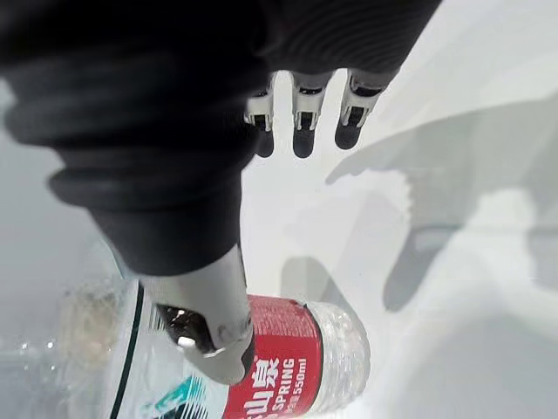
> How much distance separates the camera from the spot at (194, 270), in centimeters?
6.4 centimeters
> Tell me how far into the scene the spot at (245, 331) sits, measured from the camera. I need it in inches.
3.3 inches
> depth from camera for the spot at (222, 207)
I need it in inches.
2.4 inches
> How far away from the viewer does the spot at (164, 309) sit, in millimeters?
70 millimeters
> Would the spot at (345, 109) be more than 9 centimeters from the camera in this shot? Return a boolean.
true
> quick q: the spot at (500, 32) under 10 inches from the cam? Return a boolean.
true
